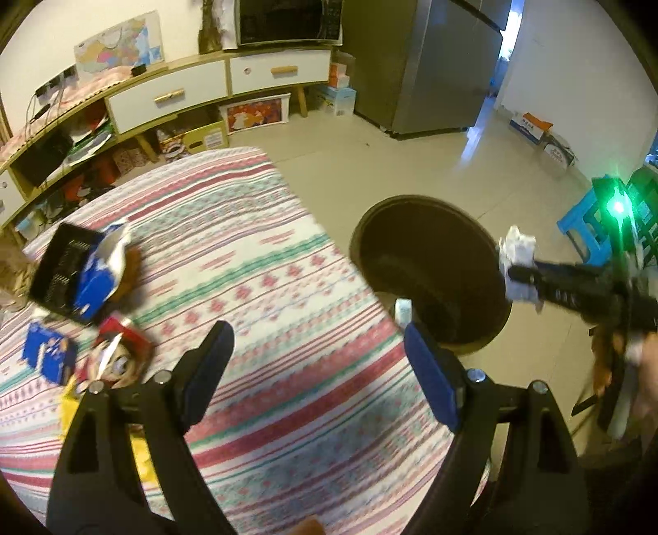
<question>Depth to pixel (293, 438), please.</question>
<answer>About 6.2 inches.</answer>
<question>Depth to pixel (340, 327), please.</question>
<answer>About 8.8 inches.</answer>
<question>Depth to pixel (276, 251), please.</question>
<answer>About 10.4 inches.</answer>
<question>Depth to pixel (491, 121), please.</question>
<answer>About 65.4 inches.</answer>
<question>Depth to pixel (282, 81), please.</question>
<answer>About 34.5 inches.</answer>
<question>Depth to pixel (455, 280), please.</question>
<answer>About 17.0 inches.</answer>
